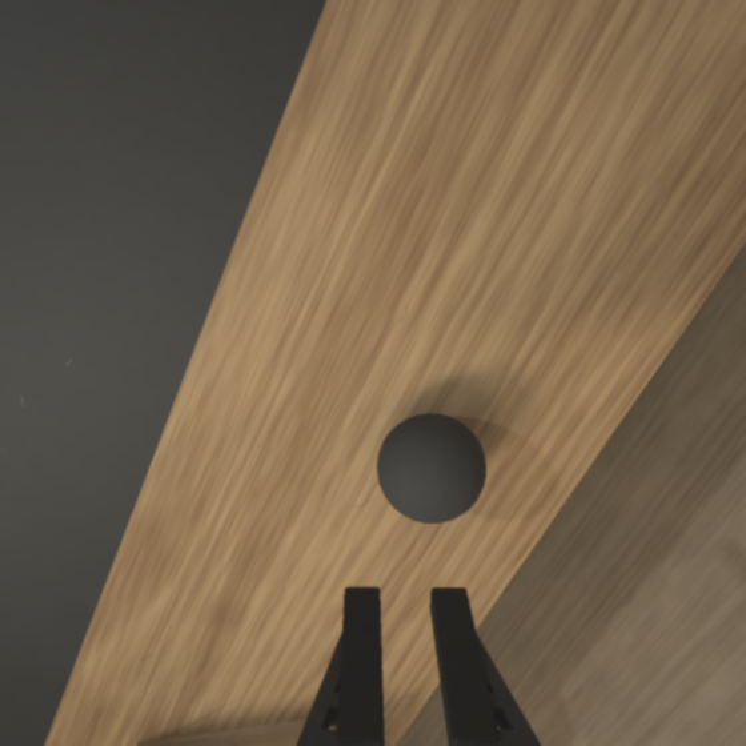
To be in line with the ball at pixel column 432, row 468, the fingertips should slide 0.012 m right.
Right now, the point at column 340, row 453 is 0.094 m from the gripper tips.
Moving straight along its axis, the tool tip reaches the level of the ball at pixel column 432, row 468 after 0.056 m.
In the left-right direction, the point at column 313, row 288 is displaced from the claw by 0.028 m left.
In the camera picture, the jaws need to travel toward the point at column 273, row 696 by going down.
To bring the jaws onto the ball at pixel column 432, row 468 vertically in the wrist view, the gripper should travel 0.002 m up.
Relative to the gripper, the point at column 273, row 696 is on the left.
